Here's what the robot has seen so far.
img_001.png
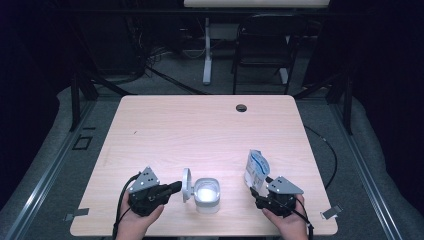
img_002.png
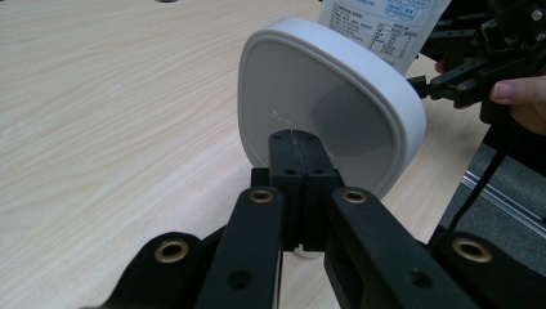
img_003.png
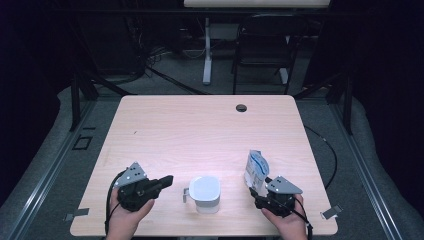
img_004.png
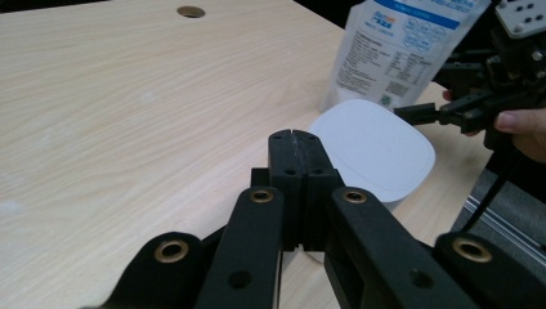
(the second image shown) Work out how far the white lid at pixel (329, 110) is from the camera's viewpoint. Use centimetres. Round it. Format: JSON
{"answer_cm": 9}

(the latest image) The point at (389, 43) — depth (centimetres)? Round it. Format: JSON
{"answer_cm": 28}

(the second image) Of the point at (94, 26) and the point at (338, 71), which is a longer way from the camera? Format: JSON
{"answer": "point at (94, 26)"}

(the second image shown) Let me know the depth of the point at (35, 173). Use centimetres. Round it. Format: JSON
{"answer_cm": 24}

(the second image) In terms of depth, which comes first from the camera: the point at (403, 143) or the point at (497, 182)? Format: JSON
{"answer": "point at (403, 143)"}

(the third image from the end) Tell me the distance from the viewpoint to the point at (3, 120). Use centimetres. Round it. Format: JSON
{"answer_cm": 27}

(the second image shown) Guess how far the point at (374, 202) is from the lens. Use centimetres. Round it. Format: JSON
{"answer_cm": 7}

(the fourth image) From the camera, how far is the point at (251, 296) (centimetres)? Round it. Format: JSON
{"answer_cm": 5}

